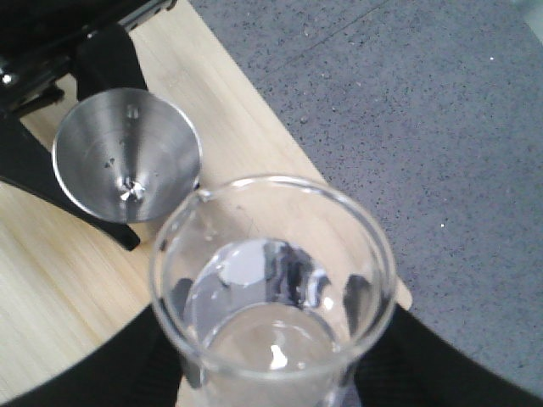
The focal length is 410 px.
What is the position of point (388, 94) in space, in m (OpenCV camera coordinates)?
(0.102, -0.091, 0.376)

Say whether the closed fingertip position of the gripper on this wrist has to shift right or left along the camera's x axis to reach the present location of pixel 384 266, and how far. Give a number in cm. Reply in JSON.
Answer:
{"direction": "right", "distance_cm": 2.4}

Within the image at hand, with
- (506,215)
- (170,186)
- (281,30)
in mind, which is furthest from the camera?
(506,215)

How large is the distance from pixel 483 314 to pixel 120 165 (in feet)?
1.105

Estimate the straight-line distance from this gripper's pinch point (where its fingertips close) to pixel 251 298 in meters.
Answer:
0.009

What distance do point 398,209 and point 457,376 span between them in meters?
0.295

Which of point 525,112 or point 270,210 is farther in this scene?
point 525,112

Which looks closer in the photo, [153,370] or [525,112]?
[153,370]

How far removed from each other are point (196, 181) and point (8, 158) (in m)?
0.061

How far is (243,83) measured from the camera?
0.307 metres

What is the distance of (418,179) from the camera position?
0.369 meters

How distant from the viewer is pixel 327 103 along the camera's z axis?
1.155 feet

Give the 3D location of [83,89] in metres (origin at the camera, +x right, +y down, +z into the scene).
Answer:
(-0.077, -0.042, 0.168)

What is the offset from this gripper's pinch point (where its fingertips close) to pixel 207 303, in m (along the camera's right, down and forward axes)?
(-0.019, -0.002, -0.003)

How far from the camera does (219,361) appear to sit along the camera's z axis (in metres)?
0.080

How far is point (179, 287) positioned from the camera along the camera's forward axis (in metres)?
0.105

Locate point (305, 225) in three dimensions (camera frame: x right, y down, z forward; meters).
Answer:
(0.007, 0.008, 0.103)

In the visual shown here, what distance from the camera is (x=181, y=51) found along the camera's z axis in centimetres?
29.4

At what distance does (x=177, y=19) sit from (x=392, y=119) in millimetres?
198

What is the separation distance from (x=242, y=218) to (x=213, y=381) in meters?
0.036

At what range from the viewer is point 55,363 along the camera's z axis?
0.236 metres

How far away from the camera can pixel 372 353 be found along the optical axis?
0.094 meters

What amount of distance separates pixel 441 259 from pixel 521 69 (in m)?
0.237

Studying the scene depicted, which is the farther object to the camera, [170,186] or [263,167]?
[263,167]

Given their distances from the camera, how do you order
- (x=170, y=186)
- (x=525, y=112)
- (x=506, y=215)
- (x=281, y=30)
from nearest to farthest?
(x=170, y=186)
(x=281, y=30)
(x=506, y=215)
(x=525, y=112)

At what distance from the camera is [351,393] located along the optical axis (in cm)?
30.6

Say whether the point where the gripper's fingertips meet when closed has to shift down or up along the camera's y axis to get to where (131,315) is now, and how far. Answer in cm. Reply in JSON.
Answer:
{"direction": "down", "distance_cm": 4.2}
